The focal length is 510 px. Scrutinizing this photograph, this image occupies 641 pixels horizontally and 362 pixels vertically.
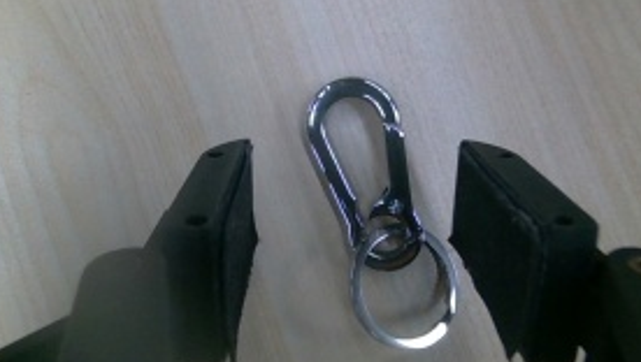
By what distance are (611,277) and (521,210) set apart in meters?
0.014

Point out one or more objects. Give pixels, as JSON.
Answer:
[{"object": "key ring", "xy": [365, 207]}]

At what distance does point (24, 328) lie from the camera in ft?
0.423

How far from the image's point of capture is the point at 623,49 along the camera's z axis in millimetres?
133

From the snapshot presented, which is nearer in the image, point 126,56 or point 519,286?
point 519,286

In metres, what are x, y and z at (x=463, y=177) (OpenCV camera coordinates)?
(0.027, -0.001, 0.097)

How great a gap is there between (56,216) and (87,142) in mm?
20

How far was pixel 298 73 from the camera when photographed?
0.129 metres

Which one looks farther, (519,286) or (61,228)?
(61,228)

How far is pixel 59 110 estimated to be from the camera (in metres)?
0.125

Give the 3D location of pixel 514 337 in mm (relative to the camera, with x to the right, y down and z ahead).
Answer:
(30, 24, 79)

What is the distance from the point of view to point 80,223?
0.128 m

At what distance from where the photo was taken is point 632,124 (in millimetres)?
135

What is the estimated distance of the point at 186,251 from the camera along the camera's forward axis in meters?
0.071

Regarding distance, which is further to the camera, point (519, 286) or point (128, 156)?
point (128, 156)

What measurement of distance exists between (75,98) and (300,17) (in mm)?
61

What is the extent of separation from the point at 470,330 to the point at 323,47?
8.4cm

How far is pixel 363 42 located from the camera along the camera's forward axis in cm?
12.9
